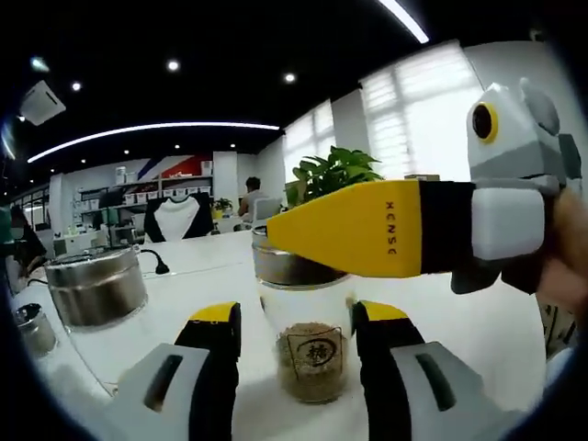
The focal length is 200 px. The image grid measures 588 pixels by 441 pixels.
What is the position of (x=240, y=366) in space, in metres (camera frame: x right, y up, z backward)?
(-0.052, -0.126, -0.125)

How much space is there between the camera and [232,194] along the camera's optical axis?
4742 mm

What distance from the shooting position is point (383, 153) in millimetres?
2179

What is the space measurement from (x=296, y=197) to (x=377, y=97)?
2.283 m

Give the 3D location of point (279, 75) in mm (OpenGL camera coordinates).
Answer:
(-328, 2286, -2447)

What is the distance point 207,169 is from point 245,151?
49.04 inches

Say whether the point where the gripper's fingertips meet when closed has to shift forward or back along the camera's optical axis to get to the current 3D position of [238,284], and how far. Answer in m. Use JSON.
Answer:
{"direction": "forward", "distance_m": 0.193}

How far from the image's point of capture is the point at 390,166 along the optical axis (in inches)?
83.76

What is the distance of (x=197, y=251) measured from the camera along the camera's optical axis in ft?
1.935

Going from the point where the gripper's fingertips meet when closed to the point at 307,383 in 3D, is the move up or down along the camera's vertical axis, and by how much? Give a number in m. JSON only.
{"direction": "down", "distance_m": 0.044}

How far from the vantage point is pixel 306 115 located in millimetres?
3366

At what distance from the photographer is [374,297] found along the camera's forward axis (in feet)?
0.769

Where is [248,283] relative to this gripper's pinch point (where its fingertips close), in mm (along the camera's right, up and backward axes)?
(-89, -62, -196)

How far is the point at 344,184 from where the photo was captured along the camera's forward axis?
713 mm

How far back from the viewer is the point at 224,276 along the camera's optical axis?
1.178 feet

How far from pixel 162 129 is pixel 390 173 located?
4.639m

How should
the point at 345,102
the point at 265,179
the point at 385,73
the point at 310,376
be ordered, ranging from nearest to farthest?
the point at 310,376
the point at 385,73
the point at 345,102
the point at 265,179

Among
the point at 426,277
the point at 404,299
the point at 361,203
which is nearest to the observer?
the point at 361,203

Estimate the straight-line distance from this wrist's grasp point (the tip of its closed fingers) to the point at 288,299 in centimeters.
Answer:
4.6

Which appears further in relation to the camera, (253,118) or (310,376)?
(253,118)

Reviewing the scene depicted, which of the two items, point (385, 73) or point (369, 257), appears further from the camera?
point (385, 73)

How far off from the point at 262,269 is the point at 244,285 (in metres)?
0.256

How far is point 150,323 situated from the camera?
163 millimetres

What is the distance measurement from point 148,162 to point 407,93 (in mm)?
5681

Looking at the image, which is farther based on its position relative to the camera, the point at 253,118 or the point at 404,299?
the point at 253,118

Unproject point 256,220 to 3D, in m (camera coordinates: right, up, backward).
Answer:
(-0.553, -0.006, -2.416)

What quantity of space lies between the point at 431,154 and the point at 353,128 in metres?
1.210
